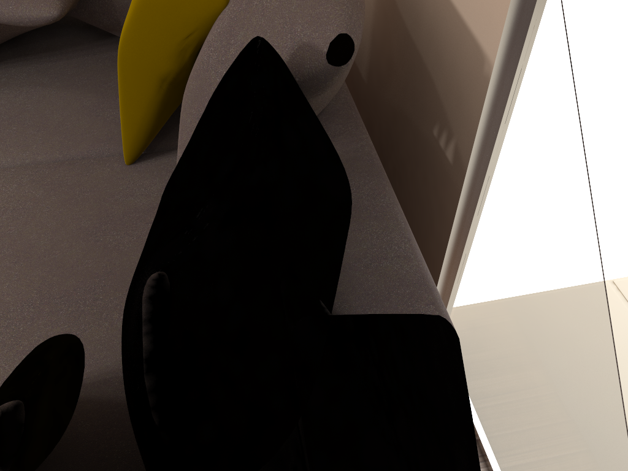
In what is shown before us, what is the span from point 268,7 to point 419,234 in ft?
2.70

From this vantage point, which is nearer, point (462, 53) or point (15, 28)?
point (462, 53)

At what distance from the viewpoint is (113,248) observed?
1.23 m

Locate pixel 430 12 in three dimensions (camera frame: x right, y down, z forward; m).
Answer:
(0.28, -0.53, 1.29)

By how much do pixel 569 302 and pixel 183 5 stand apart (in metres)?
1.02

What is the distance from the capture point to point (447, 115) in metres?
1.28

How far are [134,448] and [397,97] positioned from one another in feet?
3.86

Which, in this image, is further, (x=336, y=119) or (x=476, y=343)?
(x=476, y=343)

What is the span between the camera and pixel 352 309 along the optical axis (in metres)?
0.87

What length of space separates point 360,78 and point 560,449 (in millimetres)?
1411

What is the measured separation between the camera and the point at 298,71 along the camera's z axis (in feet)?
3.00

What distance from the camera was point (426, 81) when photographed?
138 cm

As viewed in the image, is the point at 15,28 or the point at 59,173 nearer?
the point at 59,173

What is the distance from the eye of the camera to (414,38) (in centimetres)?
141

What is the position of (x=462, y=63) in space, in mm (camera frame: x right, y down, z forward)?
(316, -367, 1161)

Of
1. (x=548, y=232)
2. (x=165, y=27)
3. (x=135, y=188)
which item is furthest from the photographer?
(x=135, y=188)

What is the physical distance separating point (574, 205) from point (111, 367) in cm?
88

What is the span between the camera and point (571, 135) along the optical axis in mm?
891

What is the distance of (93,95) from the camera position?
1.63 m

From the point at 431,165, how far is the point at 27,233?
39.4 inches

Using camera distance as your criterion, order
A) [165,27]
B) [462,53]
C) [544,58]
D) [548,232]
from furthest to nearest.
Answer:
1. [165,27]
2. [462,53]
3. [548,232]
4. [544,58]

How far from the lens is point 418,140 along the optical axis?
59.0 inches

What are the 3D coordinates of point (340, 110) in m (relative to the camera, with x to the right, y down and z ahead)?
(0.06, -0.29, 1.25)
